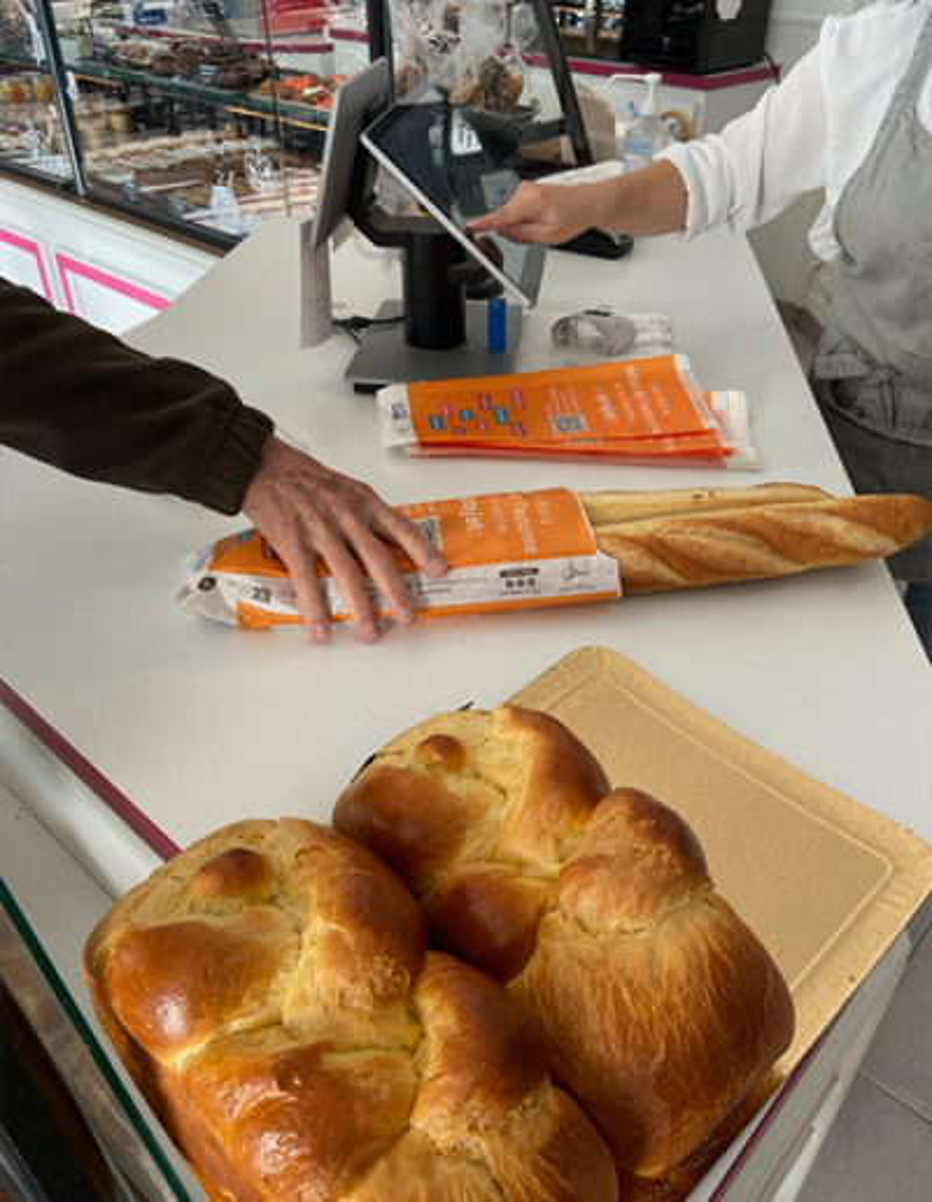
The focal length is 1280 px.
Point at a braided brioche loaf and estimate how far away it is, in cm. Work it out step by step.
Pixel: (581, 921)
Opposite edges: (413, 730), (735, 1102)
Apparent span = √((735 - 413)² + (1102 - 730)²) = 492 px
Real span ≈ 24.5 cm
Distance from the camera = focal length · real span / apparent span = 1280 · 24.5 / 492 = 63.7 cm
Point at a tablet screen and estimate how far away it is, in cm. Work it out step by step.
Pixel: (455, 180)
Opposite edges: (397, 103), (537, 299)
Apparent span = √((537 - 397)² + (299 - 103)²) = 241 px
Real span ≈ 23.4 cm
Distance from the camera = focal length · real span / apparent span = 1280 · 23.4 / 241 = 124.3 cm
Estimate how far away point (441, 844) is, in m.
0.67
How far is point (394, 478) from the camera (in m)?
1.19
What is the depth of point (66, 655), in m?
1.00
